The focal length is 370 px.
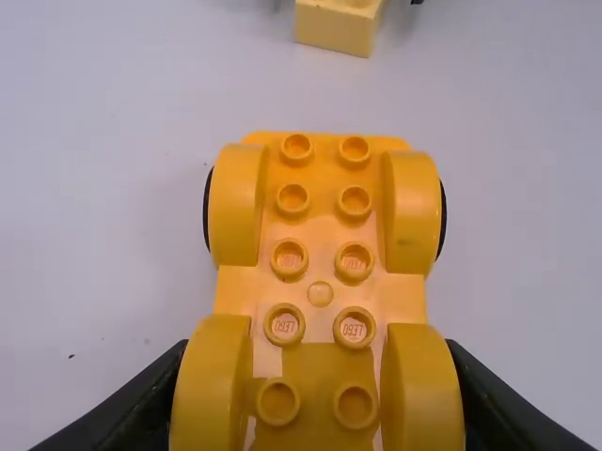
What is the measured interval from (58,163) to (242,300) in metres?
0.10

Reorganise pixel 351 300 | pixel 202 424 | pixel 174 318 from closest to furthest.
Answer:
pixel 202 424, pixel 351 300, pixel 174 318

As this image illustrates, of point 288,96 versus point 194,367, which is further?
point 288,96

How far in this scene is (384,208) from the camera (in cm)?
9.7

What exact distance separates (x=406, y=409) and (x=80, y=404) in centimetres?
9.6

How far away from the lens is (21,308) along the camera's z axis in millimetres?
119

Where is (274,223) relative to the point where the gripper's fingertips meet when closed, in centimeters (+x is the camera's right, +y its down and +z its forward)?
(-1.0, -3.6, 0.3)

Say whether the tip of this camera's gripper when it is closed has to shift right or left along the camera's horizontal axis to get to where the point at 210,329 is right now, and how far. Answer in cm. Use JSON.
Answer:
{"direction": "left", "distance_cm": 2.2}

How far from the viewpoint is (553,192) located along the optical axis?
13.1cm

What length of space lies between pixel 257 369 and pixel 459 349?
4.6 cm

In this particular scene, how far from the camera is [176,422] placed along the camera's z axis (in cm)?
5.7

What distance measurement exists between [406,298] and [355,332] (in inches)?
0.61

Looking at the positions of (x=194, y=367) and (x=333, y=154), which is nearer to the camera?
(x=194, y=367)

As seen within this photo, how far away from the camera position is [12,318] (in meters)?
0.12

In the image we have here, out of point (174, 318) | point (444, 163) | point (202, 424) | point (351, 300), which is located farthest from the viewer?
point (444, 163)

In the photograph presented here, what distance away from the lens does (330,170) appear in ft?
0.34

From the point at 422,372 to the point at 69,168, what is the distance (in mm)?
142

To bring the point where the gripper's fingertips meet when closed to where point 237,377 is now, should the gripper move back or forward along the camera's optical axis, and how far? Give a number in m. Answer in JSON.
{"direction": "back", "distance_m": 0.020}

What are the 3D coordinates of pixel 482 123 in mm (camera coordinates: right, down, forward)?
(68, -41, 143)

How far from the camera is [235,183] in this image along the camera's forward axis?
90 mm

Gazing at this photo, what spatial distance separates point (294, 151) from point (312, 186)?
0.041 feet

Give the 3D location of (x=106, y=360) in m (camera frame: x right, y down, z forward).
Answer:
(-0.062, 0.040, 0.112)

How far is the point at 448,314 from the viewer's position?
11.5cm

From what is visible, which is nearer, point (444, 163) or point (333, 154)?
point (333, 154)

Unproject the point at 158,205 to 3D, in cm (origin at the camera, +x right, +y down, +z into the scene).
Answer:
(-5.4, -0.9, 13.2)

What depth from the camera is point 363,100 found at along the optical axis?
0.15 meters

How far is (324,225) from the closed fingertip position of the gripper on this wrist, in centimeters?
3.6
